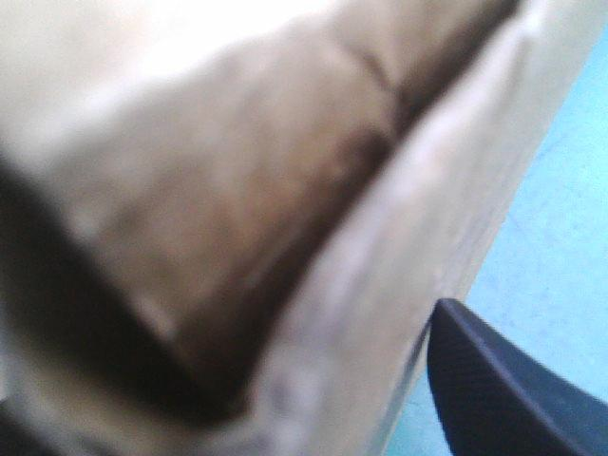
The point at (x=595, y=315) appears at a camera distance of 19 cm.
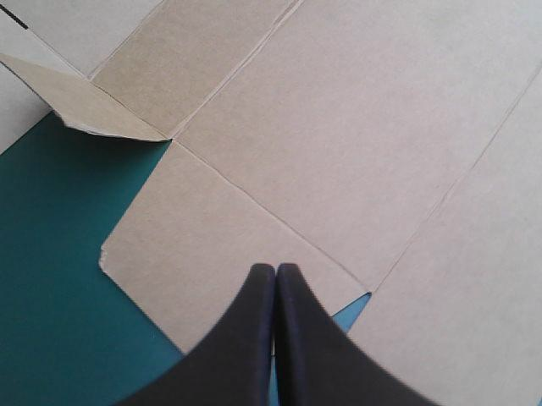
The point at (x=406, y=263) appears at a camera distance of 26 cm.
